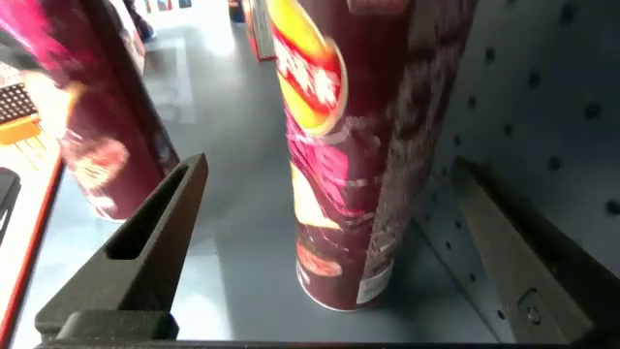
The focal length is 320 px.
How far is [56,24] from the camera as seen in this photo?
0.136 m

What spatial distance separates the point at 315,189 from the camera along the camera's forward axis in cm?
13.1

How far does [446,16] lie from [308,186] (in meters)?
0.078

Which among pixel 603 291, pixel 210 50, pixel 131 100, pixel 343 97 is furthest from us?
pixel 210 50

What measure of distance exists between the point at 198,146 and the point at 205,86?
13.3 cm

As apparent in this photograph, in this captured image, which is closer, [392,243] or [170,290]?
[170,290]

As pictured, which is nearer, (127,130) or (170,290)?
(170,290)

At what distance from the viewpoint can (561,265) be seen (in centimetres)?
7.5

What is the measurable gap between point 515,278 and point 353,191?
57mm

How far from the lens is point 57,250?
24.9cm

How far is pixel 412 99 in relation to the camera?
0.312ft

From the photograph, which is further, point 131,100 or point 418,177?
point 131,100

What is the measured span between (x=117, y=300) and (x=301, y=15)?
81 millimetres

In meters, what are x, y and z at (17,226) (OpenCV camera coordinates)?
(-0.242, 0.043, 0.266)

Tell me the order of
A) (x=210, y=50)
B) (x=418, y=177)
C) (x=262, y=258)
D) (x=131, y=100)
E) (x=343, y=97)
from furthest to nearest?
(x=210, y=50) → (x=262, y=258) → (x=131, y=100) → (x=418, y=177) → (x=343, y=97)

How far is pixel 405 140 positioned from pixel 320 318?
158mm

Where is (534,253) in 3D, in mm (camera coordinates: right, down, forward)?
(55, 19, 78)

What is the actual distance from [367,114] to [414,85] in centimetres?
1.5

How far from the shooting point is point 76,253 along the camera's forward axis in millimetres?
246

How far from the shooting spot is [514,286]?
0.086 m

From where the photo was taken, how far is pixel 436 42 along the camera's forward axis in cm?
8.4

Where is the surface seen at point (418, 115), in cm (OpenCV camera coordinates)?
(3.5, -1.9, 10.1)

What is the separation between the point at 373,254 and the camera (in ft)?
0.514
